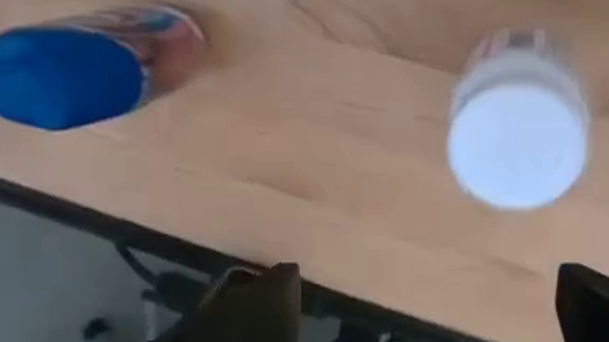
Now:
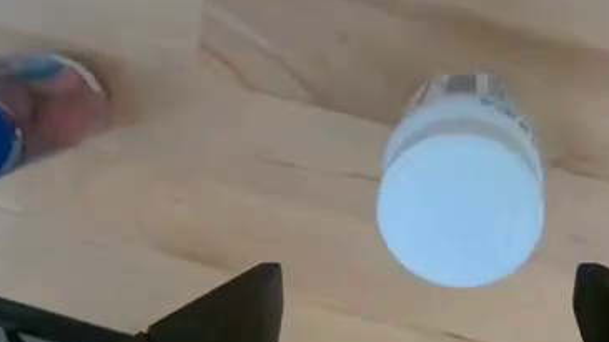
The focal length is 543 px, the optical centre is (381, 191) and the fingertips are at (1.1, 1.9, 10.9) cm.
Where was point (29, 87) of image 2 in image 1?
[152, 36]
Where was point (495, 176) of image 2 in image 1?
[545, 119]
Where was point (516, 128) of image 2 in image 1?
[567, 80]
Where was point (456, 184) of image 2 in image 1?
[514, 124]
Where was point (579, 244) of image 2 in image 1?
out of view
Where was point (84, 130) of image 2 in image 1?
[189, 73]
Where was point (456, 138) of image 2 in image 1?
[515, 88]
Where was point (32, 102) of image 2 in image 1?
[153, 49]
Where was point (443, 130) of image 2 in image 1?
[504, 81]
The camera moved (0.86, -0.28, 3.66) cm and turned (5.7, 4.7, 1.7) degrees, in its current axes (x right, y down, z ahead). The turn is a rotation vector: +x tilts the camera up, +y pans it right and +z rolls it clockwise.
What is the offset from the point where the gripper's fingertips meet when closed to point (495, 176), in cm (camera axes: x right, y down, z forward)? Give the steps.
Same point in image 1: (545, 119)
Lens distortion: small
With the camera's turn undone = (545, 119) rotated by (-5.7, -4.7, -1.7) degrees = (495, 170)
Shift in y = 170 - 176 = -6 px, too small to triangulate
Depth by eye ≈ 13.6 cm
Right of the camera = (x - centre x) · depth / focal length = (495 - 381) · 13.6 / 543 = 2.9 cm
Down from the camera = (y - centre y) · depth / focal length = (176 - 191) · 13.6 / 543 = -0.4 cm
Offset = (right, down, depth) - fingertips = (2.9, -0.4, 13.6) - (1.1, 1.9, 10.9) = (1.8, -2.3, 2.7) cm
Is that point where the fingertips would close? no
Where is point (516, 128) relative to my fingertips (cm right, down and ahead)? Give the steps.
Same point in image 1: (567, 80)
Lens distortion: small
With the camera's turn undone = (567, 80) rotated by (-5.7, -4.7, -1.7) degrees = (514, 133)
Shift in y = 133 - 128 = 5 px, too small to triangulate
Depth by eye ≈ 15.0 cm
Right of the camera = (x - centre x) · depth / focal length = (516 - 381) · 15.0 / 543 = 3.7 cm
Down from the camera = (y - centre y) · depth / focal length = (128 - 191) · 15.0 / 543 = -1.7 cm
Offset = (right, down, depth) - fingertips = (3.7, -1.7, 15.0) - (1.1, 1.9, 10.9) = (2.6, -3.6, 4.1) cm
Is that point where the fingertips would close? no
